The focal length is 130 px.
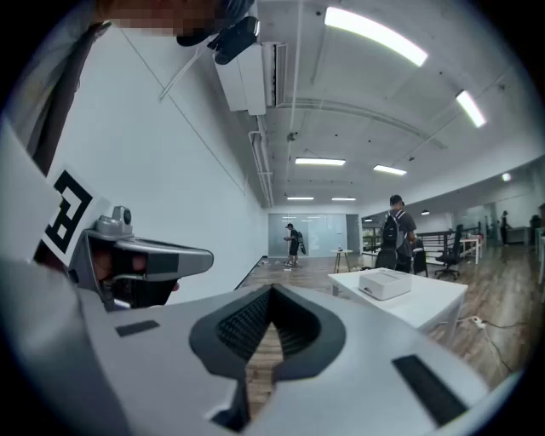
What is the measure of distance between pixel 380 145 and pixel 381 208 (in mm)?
2784

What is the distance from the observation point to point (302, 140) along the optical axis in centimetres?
310.3

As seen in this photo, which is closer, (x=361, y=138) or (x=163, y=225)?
(x=163, y=225)

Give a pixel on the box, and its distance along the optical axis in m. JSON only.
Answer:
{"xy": [386, 283], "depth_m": 0.460}

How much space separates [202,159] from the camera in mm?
1286

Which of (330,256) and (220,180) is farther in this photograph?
(330,256)

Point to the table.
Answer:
(430,304)

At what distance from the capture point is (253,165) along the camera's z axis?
4056 millimetres

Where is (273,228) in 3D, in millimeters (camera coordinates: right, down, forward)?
(15, 404, 5743)

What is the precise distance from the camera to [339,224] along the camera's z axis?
5.446 m

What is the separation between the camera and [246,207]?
3.262 m

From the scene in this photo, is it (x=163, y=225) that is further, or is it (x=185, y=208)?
(x=185, y=208)

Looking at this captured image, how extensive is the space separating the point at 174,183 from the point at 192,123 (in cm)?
68.4

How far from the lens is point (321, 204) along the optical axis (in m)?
5.596

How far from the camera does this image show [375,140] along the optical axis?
8.652 ft

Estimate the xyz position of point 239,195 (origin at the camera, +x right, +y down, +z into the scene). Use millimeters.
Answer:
(-738, -531, 2731)

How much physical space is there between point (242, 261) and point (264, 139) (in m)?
2.569

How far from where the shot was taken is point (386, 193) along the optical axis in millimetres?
4235

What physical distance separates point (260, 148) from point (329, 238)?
186.13 inches
